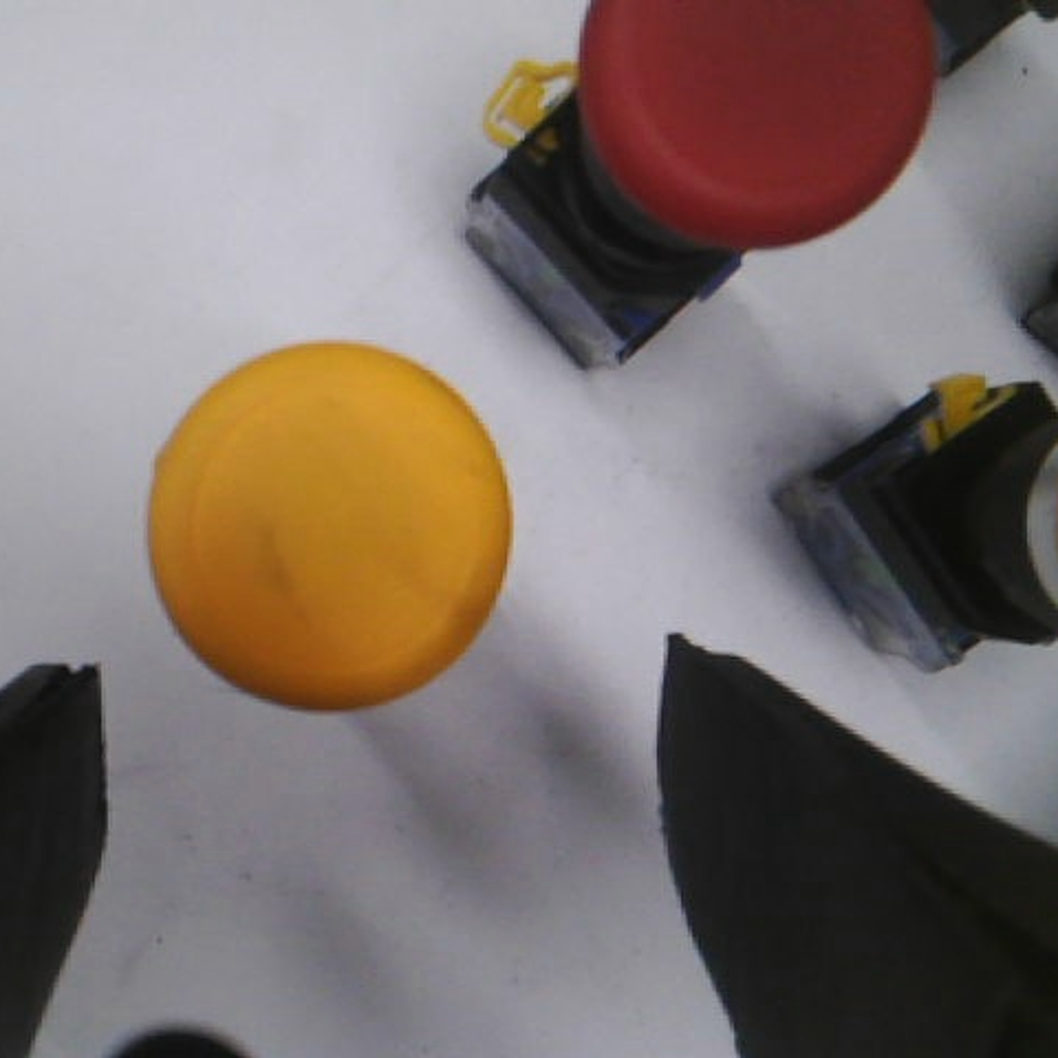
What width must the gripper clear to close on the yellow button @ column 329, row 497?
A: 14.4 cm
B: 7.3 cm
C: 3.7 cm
C: 3.7 cm
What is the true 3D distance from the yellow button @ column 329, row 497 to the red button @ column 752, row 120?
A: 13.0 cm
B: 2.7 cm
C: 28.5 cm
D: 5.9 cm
D: 5.9 cm
